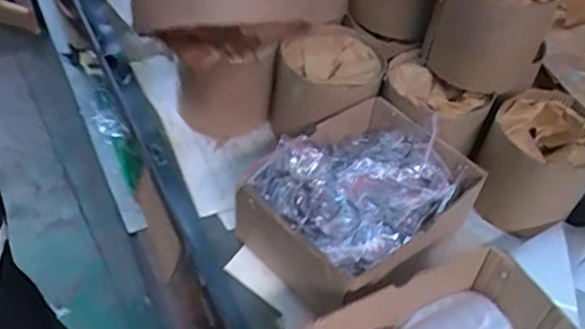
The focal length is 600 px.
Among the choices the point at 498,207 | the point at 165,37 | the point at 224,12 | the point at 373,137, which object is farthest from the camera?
the point at 498,207

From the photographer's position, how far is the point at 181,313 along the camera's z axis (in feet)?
3.280

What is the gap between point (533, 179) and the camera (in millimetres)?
626

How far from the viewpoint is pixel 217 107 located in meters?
0.738

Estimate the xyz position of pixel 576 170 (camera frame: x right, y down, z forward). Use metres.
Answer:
(0.275, 0.006, 0.581)

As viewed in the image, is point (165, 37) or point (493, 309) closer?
point (165, 37)

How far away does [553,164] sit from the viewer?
597mm

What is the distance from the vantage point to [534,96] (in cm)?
64.4

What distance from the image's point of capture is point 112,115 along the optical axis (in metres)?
1.076

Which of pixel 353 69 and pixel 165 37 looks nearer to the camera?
pixel 165 37

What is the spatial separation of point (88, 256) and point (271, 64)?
1011 millimetres

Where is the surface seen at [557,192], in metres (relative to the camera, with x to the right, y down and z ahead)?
(0.274, 0.029, 0.621)

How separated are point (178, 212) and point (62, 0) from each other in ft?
2.780

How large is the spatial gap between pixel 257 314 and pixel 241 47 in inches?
11.04

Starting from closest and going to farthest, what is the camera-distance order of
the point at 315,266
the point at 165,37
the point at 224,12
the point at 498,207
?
the point at 224,12
the point at 165,37
the point at 315,266
the point at 498,207

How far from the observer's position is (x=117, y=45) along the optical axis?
2.667ft

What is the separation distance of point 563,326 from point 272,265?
0.258m

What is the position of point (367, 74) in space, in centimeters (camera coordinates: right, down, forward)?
(8.7, -10.3, 69.1)

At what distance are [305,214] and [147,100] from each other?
0.294 meters

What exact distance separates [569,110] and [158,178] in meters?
0.455

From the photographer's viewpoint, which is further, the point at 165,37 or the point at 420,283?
the point at 420,283

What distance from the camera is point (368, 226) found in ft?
1.833

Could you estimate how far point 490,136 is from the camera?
0.631 m
